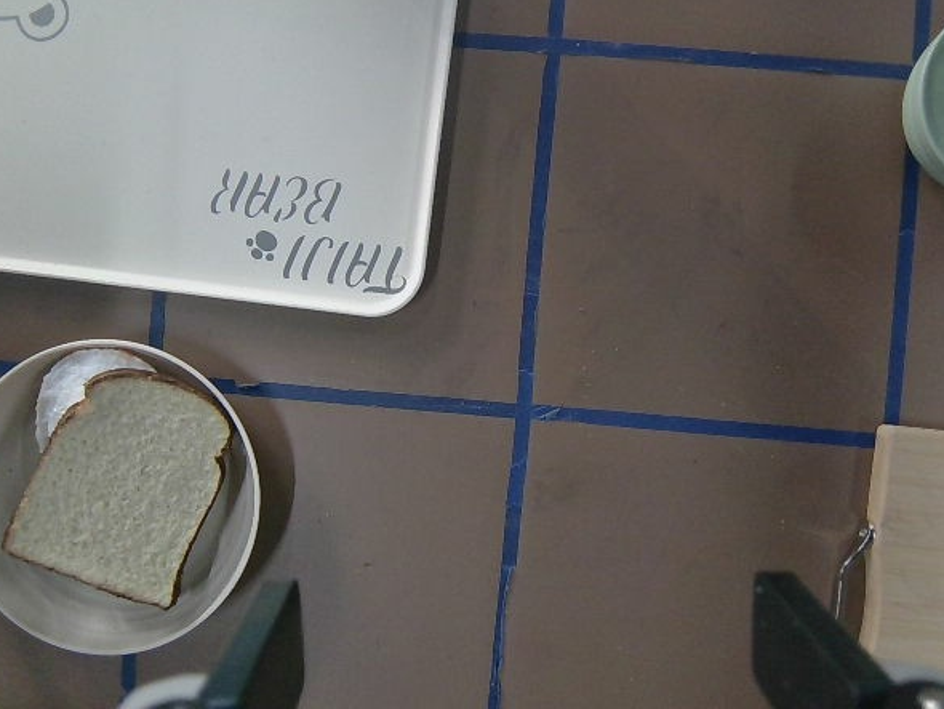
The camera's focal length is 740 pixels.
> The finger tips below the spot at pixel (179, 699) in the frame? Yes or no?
No.
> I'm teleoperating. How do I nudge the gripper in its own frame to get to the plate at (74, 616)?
Left: 26.8 cm, down: 16.0 cm and forward: 30.6 cm.
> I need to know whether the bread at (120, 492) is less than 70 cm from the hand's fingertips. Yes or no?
Yes.
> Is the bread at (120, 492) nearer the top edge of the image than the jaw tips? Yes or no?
Yes.
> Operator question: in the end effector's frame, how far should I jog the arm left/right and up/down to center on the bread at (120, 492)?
Left: 23.1 cm and down: 7.5 cm.
